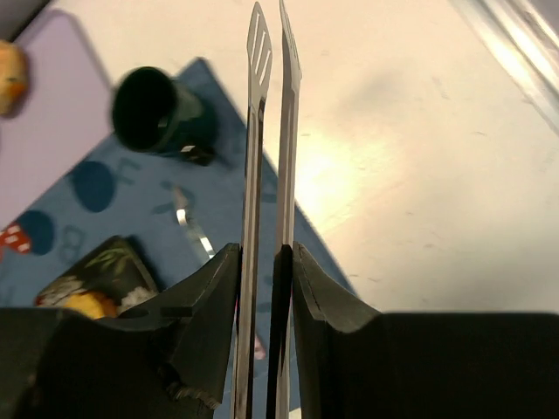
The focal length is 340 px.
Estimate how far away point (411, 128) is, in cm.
34.4
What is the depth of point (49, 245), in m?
0.498
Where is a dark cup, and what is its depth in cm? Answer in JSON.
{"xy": [160, 118], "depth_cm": 41.5}
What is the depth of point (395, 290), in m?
0.349
